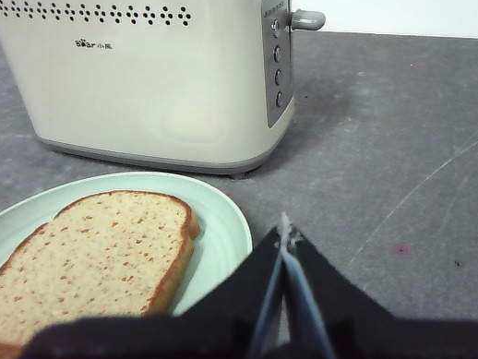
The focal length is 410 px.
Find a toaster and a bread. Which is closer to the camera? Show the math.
Toaster: pixel (149, 56), depth ≈ 31.0 cm
Bread: pixel (113, 255), depth ≈ 27.1 cm
Depths: 27.1 < 31.0
Closer to the camera: bread
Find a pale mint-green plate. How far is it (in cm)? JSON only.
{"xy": [223, 243], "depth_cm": 29.6}
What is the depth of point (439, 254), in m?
0.29
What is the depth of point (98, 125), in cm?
36.3
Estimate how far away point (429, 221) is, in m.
0.32
